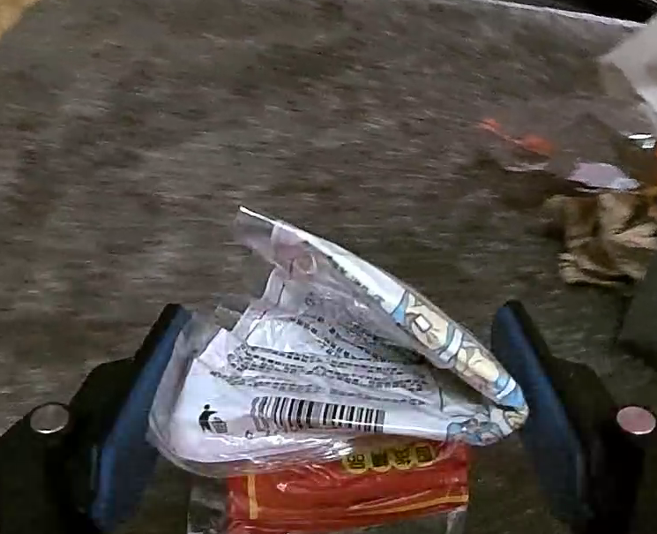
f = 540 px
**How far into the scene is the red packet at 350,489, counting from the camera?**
10.9 centimetres

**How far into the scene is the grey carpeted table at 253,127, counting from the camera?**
27.1 centimetres

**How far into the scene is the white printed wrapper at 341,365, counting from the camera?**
10.1 centimetres

